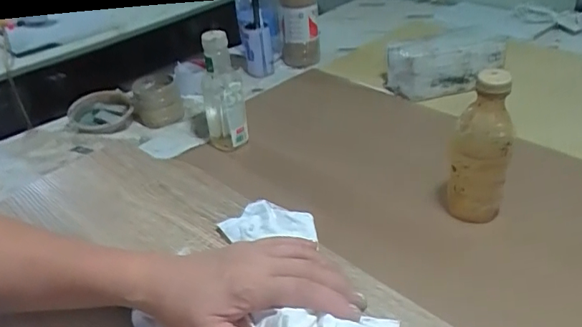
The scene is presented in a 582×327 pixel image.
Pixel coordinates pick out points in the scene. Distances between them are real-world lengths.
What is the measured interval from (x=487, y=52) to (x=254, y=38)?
527mm

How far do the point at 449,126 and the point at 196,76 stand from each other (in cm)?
64.1

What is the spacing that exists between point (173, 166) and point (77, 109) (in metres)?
0.57

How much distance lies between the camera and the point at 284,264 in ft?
1.22

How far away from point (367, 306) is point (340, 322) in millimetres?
48

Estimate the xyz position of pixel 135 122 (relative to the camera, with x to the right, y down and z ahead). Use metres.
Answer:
(-0.327, -0.085, 1.027)

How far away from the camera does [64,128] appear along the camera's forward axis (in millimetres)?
1012

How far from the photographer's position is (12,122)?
1328 mm

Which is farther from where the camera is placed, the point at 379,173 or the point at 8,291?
the point at 379,173

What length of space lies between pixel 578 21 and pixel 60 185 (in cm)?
118.1

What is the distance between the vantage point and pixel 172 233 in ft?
1.58

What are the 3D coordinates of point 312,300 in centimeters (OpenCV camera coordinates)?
(1.6, 9.8, 35.0)

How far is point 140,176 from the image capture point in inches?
22.08

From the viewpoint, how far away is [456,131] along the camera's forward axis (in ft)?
2.04

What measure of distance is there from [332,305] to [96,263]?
18.2cm

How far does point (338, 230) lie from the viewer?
750mm

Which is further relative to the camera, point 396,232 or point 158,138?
point 158,138

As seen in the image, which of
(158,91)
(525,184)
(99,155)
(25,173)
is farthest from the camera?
(158,91)

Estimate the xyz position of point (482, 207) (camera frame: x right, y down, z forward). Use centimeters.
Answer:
(25.9, 6.0, 66.4)

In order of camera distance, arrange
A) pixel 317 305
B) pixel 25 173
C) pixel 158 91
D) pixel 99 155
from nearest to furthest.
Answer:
pixel 317 305 < pixel 99 155 < pixel 25 173 < pixel 158 91

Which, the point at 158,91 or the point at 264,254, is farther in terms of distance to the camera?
the point at 158,91

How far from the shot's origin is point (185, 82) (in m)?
1.12

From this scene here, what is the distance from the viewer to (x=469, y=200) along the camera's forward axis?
2.166 ft
